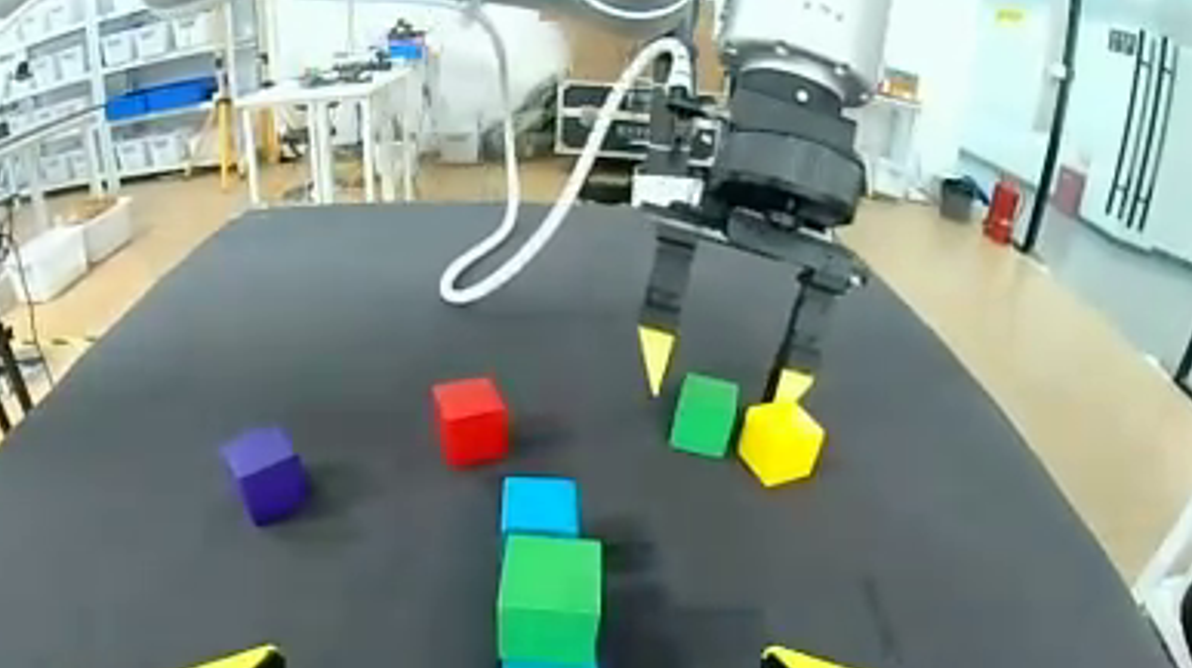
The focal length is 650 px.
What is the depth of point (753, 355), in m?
0.430
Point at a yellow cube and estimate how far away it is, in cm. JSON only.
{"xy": [783, 438], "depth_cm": 30.7}
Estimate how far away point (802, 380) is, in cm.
34.7
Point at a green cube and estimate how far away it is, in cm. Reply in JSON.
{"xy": [549, 577], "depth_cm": 19.2}
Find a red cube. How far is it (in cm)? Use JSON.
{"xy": [469, 404], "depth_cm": 31.6}
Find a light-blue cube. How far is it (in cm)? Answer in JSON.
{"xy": [537, 506], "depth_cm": 25.8}
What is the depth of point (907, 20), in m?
3.373
